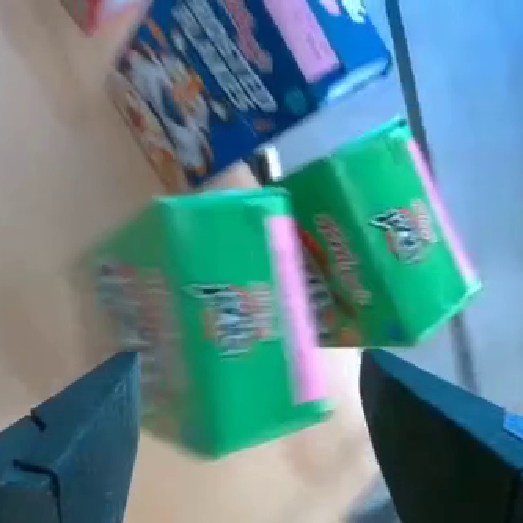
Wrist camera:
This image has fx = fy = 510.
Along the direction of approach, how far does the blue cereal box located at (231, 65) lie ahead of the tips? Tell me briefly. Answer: 10.1 centimeters forward.
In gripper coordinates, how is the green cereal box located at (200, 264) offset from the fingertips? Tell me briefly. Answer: 1.3 centimeters left, 1.3 centimeters up and 3.2 centimeters forward, gripper frame.
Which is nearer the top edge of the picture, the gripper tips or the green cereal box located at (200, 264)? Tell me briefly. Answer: The green cereal box located at (200, 264) is closer to the top edge than the gripper tips.
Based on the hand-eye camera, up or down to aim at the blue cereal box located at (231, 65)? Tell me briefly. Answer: Go up.
